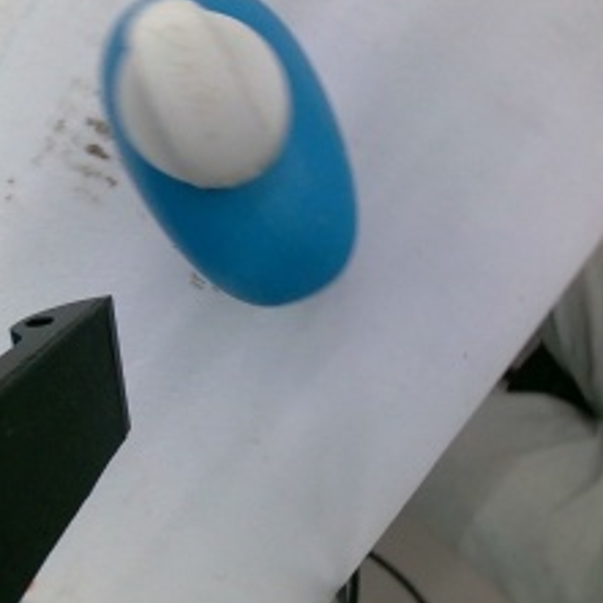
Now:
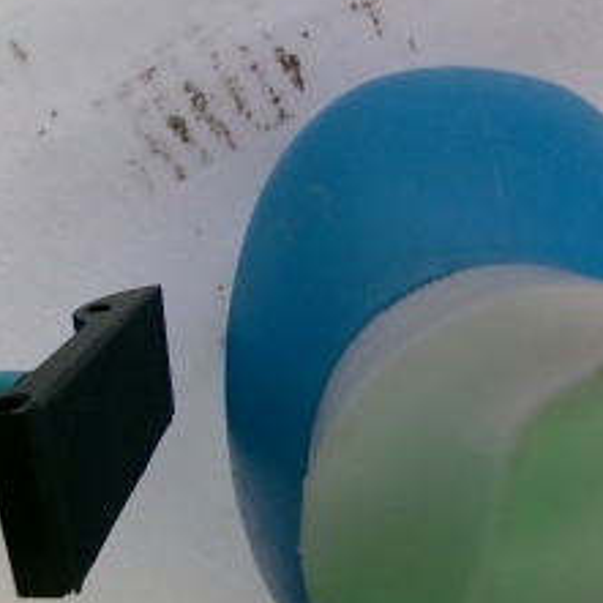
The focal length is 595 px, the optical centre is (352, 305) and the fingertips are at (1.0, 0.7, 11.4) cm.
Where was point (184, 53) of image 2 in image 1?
[76, 100]
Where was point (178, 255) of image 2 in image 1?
[136, 237]
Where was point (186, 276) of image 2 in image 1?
[148, 250]
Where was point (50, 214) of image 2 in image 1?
[39, 249]
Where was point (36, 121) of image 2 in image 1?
[1, 191]
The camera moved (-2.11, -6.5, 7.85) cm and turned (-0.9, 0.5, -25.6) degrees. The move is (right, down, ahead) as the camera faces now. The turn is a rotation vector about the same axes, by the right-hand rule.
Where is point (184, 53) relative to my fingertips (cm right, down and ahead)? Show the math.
Match in image 1: (76, 100)
Lens distortion: small
Corrected for the turn = (76, 100) rotated by (0.9, -0.5, 25.6) degrees = (187, -13)
Shift in y = -13 - 53 = -66 px
Pixels from centre = -13 - 305 = -318 px
Depth = (focal length * move down - pixels from centre * move ahead) / shift = (595 * (-6.5) - (-318) * 7.85) / (-66) = (-3867.5 - (-2496.3)) / (-66) = -1371.2 / (-66) = 20.8 cm
Right of the camera = (x - centre x) * depth / focal length = (184 - 352) * 20.8 / 595 = -5.9 cm
Down from the camera = (y - centre y) * depth / focal length = (53 - 305) * 20.8 / 595 = -8.8 cm
Offset = (right, down, depth) - fingertips = (-5.9, -8.8, 20.8) - (1.0, 0.7, 11.4) = (-6.9, -9.5, 9.4) cm
Would the fingertips close on that exact spot? no
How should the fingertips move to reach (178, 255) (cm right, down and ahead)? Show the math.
Match in image 1: (136, 237)
Lens distortion: small
Corrected for the turn = (136, 237) rotated by (0.9, -0.5, 25.6) degrees = (183, 139)
Shift in y = 139 - 255 = -116 px
Pixels from centre = 139 - 305 = -166 px
Depth = (focal length * move down - pixels from centre * move ahead) / shift = (595 * (-6.5) - (-166) * 7.85) / (-116) = (-3867.5 - (-1303.1)) / (-116) = -2564.4 / (-116) = 22.1 cm
Right of the camera = (x - centre x) * depth / focal length = (178 - 352) * 22.1 / 595 = -6.5 cm
Down from the camera = (y - centre y) * depth / focal length = (255 - 305) * 22.1 / 595 = -1.9 cm
Offset = (right, down, depth) - fingertips = (-6.5, -1.9, 22.1) - (1.0, 0.7, 11.4) = (-7.5, -2.6, 10.7) cm
Would the fingertips close on that exact spot? no
